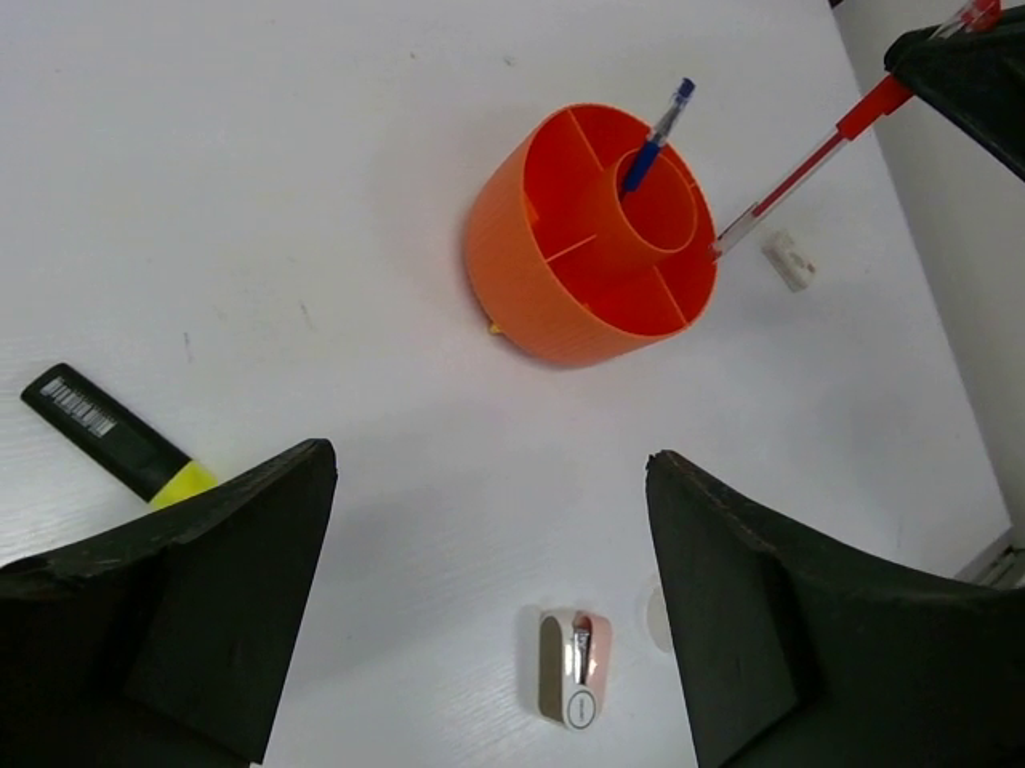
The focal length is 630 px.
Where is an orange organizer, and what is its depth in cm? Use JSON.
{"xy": [585, 276], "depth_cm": 37.9}
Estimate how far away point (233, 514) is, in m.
0.10
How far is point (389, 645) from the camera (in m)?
0.34
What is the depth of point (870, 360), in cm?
64.8
